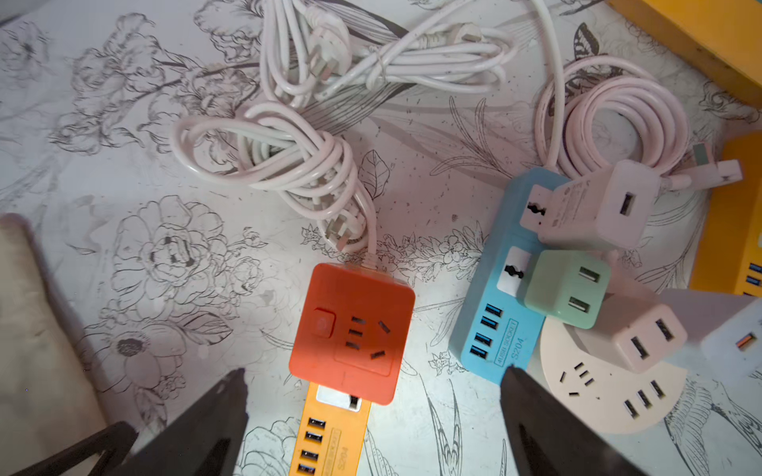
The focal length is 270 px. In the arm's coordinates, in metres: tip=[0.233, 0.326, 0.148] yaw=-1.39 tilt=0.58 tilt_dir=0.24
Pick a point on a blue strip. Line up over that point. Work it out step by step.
Blue strip: at (491, 314)
Going straight down, the gripper lands at: (379, 344)
Offset right in the picture ≈ 0.084 m
Offset up in the picture ≈ 0.006 m
Picture right, in the arm's axes = (cos(yaw), sin(yaw)) = (cos(-1.39), sin(-1.39)) = (0.180, -0.984)
Picture up, in the arm's axes = (-sin(yaw), cos(yaw)) = (0.984, 0.180)
Move = offset right · picture right + offset up · picture up = 0.084 · (0.180, -0.984) + 0.006 · (0.984, 0.180) = (0.021, -0.082) m
New position = tip + move = (0.233, 0.326) + (0.021, -0.082) = (0.254, 0.244) m
Length of the move = √(0.021² + (-0.082)²) = 0.085 m
Lined up before the move (within 0.02 m)? 0.085 ≥ 0.02, so no
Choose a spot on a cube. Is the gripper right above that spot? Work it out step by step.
Cube: at (354, 330)
Going straight down, the gripper lands at: (379, 344)
Offset right in the picture ≈ -0.014 m
Offset up in the picture ≈ 0.008 m
Picture right, in the arm's axes = (cos(yaw), sin(yaw)) = (cos(-1.39), sin(-1.39)) = (0.180, -0.984)
Picture up, in the arm's axes = (-sin(yaw), cos(yaw)) = (0.984, 0.180)
Move = offset right · picture right + offset up · picture up = -0.014 · (0.180, -0.984) + 0.008 · (0.984, 0.180) = (0.005, 0.015) m
New position = tip + move = (0.233, 0.326) + (0.005, 0.015) = (0.238, 0.341) m
Length of the move = √(0.005² + 0.015²) = 0.016 m
Lined up (within 0.02 m)? 0.016 < 0.02, so yes
